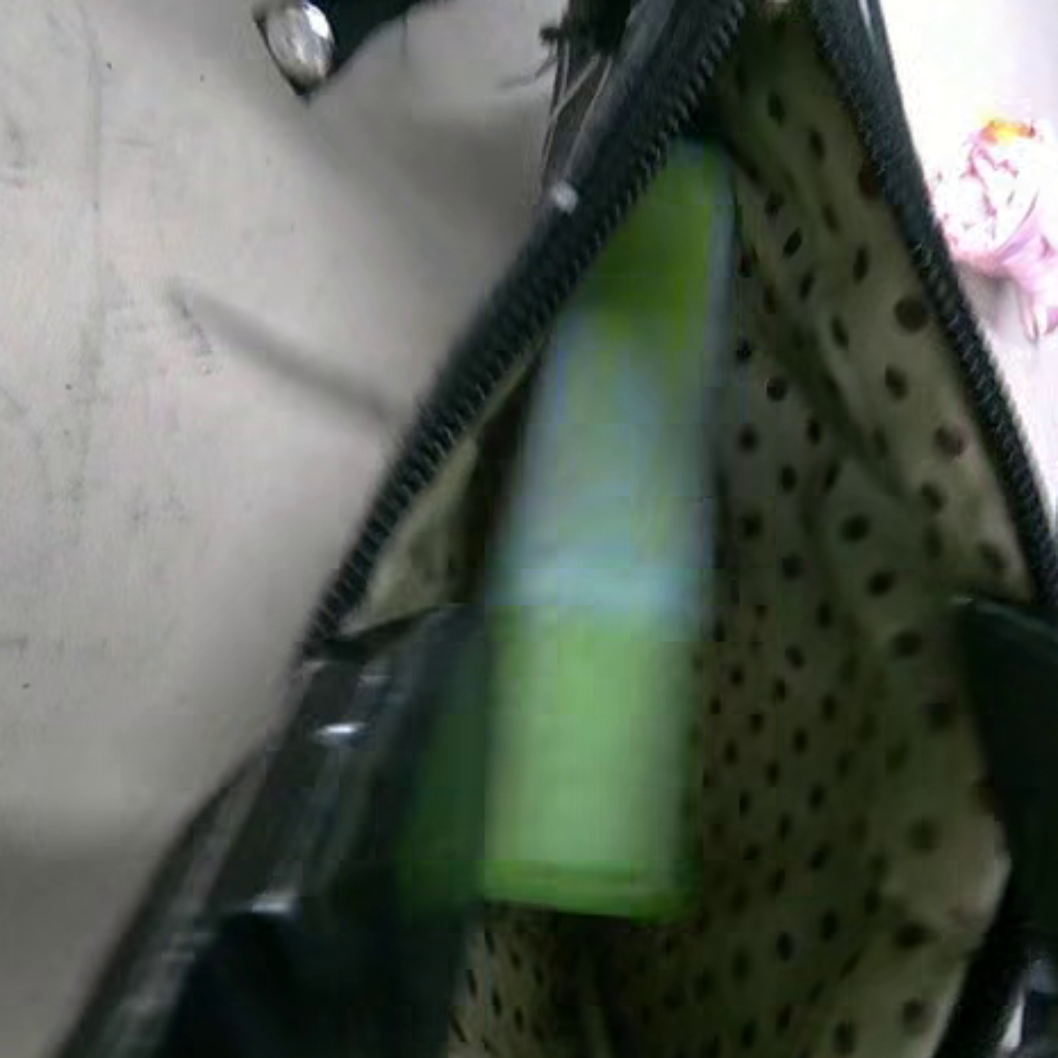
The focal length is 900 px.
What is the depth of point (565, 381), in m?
0.110
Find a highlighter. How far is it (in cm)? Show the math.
Pixel: (601, 556)
Edges: (504, 519), (711, 536)
Apparent size = sqrt((711 - 504)^2 + (536 - 519)^2) = 208 px
True size ≈ 2.6 cm
Depth = focal length * true size / apparent size = 900 * 2.6 / 208 = 11.2 cm
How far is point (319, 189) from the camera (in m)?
0.162
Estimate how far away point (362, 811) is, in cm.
6.2
